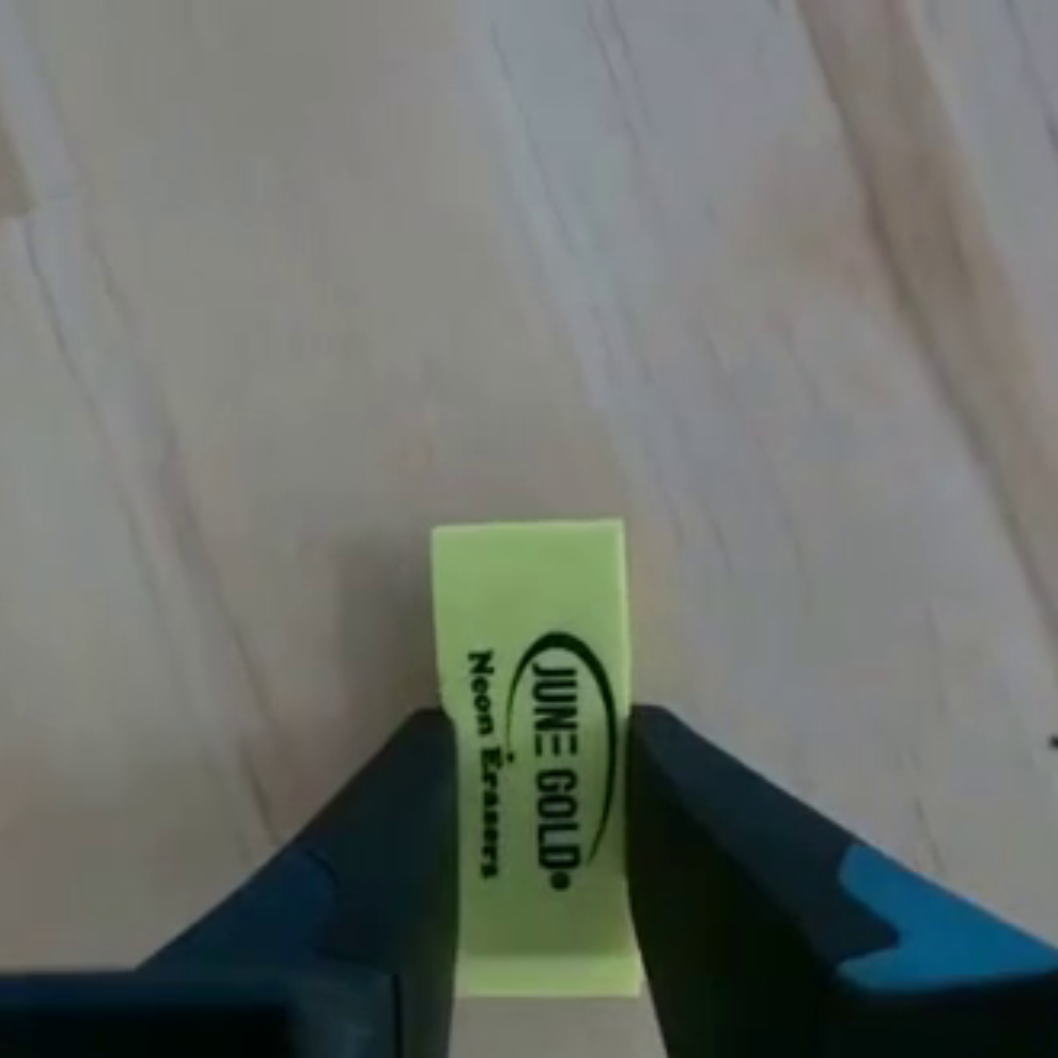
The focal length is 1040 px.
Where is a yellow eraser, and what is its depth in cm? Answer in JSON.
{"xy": [533, 578], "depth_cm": 8.9}
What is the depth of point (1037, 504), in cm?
9.4
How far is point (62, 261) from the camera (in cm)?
9.6
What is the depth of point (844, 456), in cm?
9.4
